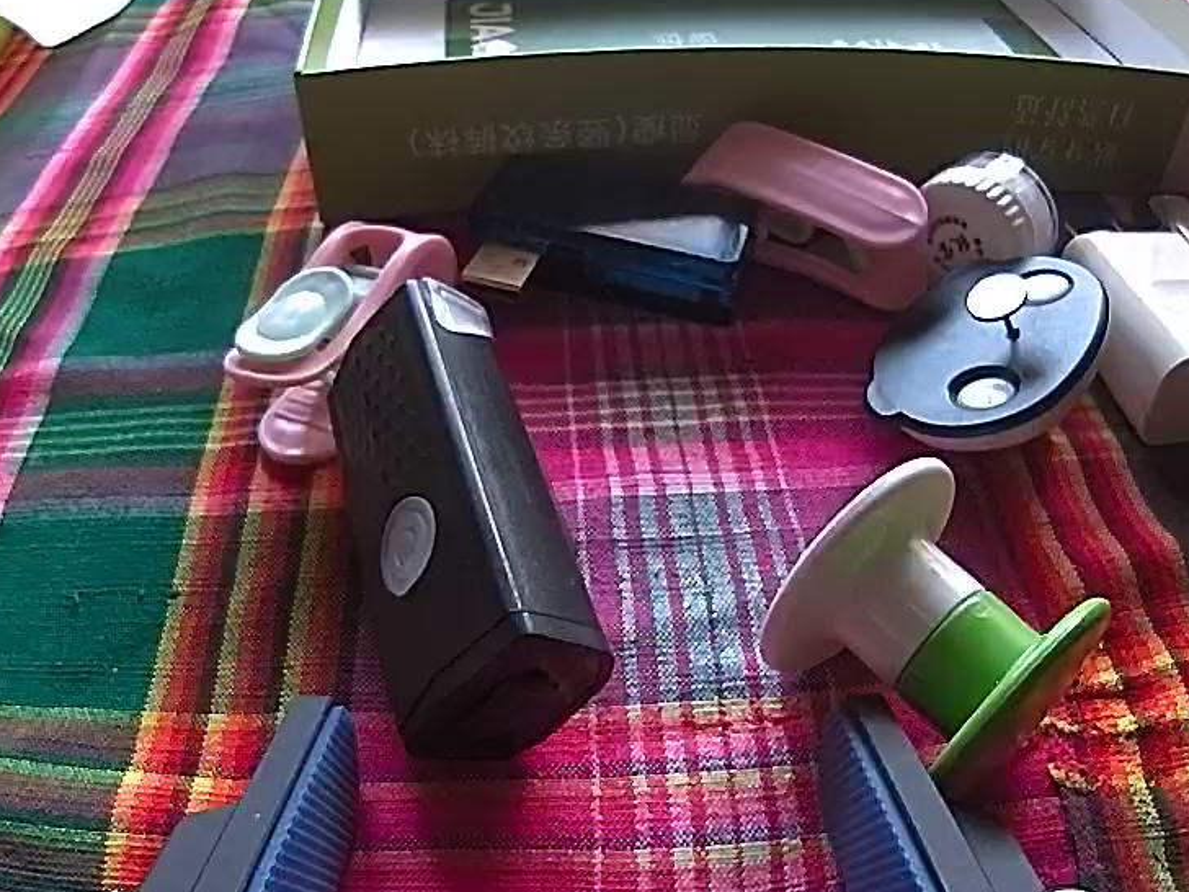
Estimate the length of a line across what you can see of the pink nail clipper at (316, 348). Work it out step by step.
True size: about 4.3 cm
Edges: (257, 432), (400, 230)
Apparent size = sqrt((400 - 257)^2 + (432 - 230)^2) = 247 px
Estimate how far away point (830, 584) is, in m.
0.113
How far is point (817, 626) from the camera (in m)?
0.116
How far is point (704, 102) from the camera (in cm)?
19.2
